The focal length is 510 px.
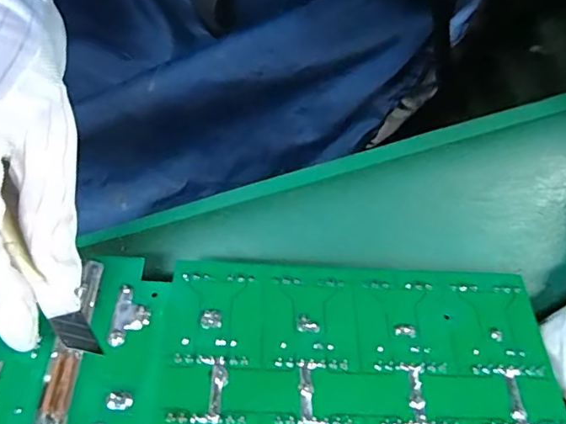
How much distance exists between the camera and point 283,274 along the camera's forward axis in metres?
0.27

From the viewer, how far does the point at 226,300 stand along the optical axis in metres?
0.26

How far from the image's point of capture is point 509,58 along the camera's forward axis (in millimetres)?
736

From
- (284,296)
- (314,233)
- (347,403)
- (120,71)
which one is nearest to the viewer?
(347,403)

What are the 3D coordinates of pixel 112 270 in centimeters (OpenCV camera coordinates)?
(-8.7, 2.9, 26.1)

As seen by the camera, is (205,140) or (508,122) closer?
(508,122)

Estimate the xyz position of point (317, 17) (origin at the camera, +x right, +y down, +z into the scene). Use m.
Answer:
(0.024, -0.141, 0.362)

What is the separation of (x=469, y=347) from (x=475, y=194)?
10.0cm

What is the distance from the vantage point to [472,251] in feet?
1.01

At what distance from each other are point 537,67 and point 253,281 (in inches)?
24.06

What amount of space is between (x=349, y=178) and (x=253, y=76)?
11.8cm

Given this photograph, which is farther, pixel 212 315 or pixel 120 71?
pixel 120 71

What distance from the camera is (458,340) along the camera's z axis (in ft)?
0.84

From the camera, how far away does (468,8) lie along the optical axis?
42.6cm

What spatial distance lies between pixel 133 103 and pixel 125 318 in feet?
0.53

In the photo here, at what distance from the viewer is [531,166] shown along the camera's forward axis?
0.31 meters

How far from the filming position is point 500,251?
0.31m

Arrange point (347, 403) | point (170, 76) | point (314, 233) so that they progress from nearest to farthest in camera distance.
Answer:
point (347, 403) < point (314, 233) < point (170, 76)

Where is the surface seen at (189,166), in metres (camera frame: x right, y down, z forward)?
(-0.077, -0.039, 0.419)

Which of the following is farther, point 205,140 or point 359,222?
point 205,140

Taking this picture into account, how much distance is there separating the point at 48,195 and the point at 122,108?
0.468ft

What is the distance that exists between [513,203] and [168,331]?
0.694 ft

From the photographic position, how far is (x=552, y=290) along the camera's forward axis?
0.981 ft
